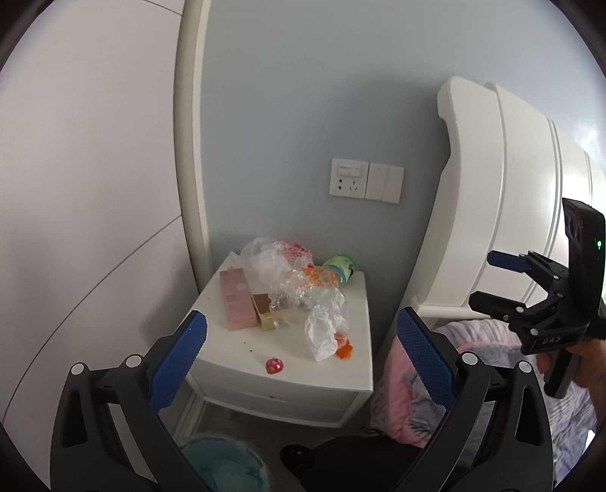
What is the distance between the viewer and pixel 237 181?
0.560 meters

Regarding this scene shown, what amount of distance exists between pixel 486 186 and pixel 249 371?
0.544m

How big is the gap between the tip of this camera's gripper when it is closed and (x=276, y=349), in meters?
0.304

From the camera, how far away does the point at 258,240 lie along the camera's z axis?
1.890 feet

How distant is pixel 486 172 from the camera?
324 mm

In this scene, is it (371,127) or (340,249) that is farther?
(340,249)

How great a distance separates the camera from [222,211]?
23.88 inches

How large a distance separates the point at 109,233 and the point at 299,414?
21.60 inches

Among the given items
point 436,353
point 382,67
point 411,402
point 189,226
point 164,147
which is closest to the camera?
point 436,353

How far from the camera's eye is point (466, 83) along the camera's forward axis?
0.950 ft

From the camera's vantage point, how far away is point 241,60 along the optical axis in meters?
0.404

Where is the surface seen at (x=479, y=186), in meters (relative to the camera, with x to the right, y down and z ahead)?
(0.333, -0.115, 0.335)

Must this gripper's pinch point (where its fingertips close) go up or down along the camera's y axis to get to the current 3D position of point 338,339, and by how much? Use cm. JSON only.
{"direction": "down", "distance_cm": 12.9}

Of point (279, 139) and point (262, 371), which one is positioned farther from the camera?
point (279, 139)

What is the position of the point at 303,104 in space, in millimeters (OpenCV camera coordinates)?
(6, -315, 448)

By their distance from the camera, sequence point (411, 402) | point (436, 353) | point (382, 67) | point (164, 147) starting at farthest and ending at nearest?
point (164, 147)
point (382, 67)
point (411, 402)
point (436, 353)

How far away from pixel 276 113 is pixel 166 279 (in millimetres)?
480

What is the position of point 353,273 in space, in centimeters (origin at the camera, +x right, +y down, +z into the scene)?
(14.0, 6.8, 60.9)

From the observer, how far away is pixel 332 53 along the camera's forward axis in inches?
14.86

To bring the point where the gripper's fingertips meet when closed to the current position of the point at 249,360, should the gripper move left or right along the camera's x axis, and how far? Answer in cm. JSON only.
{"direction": "left", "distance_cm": 8.9}

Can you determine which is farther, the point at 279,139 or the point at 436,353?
the point at 279,139

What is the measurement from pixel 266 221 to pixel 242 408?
0.496 m

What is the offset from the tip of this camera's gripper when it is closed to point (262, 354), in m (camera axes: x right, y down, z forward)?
(-0.068, 0.153, 0.251)

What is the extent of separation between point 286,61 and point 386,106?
0.800 ft

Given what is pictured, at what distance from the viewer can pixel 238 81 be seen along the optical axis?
0.433 metres

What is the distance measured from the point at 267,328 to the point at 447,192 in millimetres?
443

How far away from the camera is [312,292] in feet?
1.372
